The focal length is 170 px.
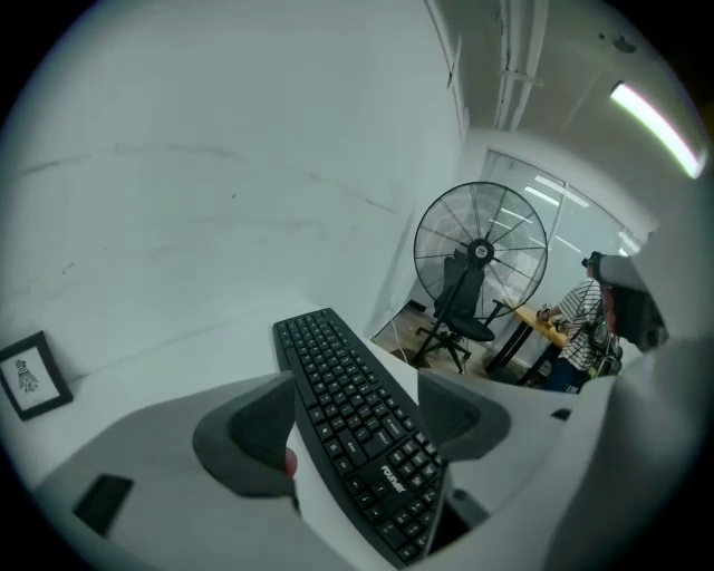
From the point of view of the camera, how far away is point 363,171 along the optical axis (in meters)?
0.444

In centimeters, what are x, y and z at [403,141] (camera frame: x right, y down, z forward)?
(18.2, -57.3, 53.3)

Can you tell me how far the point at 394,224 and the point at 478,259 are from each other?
515mm

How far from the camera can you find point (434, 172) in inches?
38.32

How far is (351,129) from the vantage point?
0.334m

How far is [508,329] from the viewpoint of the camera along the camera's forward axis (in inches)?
61.97

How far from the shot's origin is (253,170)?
0.223m

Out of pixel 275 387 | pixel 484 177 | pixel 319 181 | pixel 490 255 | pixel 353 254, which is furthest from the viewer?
pixel 484 177

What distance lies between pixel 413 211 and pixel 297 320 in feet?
3.019

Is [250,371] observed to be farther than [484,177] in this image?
No

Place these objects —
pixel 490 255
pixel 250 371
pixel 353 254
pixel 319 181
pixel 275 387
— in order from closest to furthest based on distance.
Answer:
pixel 275 387 → pixel 250 371 → pixel 319 181 → pixel 353 254 → pixel 490 255

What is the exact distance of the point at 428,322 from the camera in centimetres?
203.1

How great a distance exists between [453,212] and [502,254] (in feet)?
1.199

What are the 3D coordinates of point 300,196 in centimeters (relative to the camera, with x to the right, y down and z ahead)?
(-12.1, -19.0, 32.6)

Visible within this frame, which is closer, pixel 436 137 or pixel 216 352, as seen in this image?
pixel 216 352

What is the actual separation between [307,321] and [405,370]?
226 mm

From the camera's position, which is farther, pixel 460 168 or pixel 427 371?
pixel 460 168

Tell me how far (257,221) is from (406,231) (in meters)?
0.893

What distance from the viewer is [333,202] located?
411 millimetres

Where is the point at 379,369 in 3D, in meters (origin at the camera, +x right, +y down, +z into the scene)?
(0.036, 0.135, 0.252)

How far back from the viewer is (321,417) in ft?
0.587

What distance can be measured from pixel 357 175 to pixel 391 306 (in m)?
1.222

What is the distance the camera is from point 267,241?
12.14 inches
